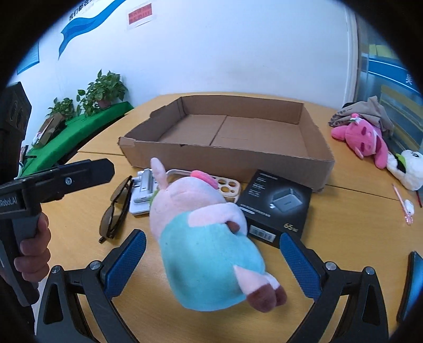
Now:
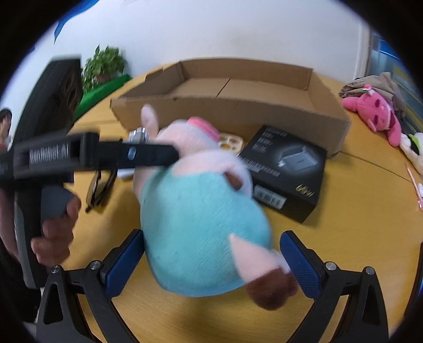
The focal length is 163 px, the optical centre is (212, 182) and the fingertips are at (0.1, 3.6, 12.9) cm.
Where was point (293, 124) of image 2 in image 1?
[283, 168]
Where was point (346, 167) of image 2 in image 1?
[332, 199]
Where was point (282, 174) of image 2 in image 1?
[272, 215]
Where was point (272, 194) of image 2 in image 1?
[264, 231]
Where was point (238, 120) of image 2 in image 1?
[236, 166]
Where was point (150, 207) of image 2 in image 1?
[172, 250]
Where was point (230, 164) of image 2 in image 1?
[230, 215]
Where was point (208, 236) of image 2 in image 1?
[219, 268]
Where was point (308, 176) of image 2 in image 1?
[294, 214]
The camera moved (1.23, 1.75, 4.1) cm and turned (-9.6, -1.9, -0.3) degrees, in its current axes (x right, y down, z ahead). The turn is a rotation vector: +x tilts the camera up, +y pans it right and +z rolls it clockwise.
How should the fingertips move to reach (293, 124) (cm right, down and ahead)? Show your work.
Same point in image 1: (283, 168)
Lens distortion: too large to triangulate
Estimated depth: about 19.4 cm
Right of the camera: about 11.0 cm
Down from the camera: about -8.1 cm
Offset = (right, down, depth) - fingertips = (11.0, -8.1, 19.4) - (0.1, 3.6, 12.9) = (10.9, -11.7, 6.5) cm
Is that point where the fingertips would close? no
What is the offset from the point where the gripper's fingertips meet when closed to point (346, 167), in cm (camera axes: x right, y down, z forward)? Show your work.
Same point in image 1: (332, 199)
Lens distortion: too large to triangulate
Estimated depth: about 20.6 cm
Right of the camera: about 22.8 cm
Down from the camera: about -2.6 cm
Offset = (right, down, depth) - fingertips = (22.8, -2.6, 20.6) - (0.1, 3.6, 12.9) = (22.7, -6.2, 7.7) cm
Is that point where the fingertips would close? no
